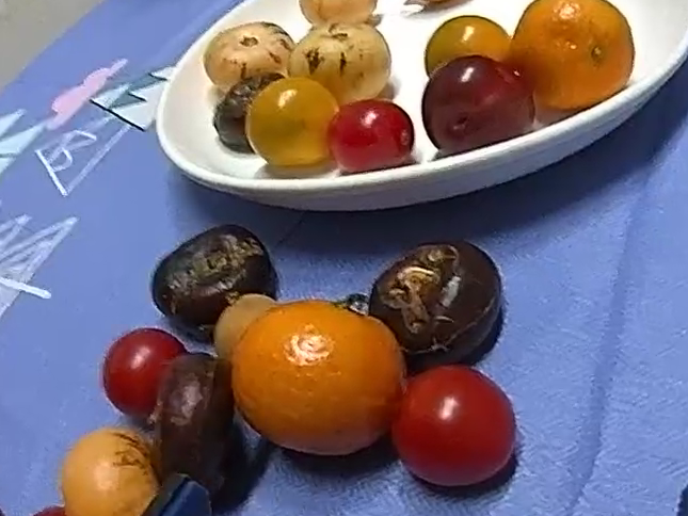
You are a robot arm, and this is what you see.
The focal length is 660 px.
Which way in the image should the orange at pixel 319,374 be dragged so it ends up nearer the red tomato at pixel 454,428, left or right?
right
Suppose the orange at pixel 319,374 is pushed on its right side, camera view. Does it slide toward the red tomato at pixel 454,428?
no
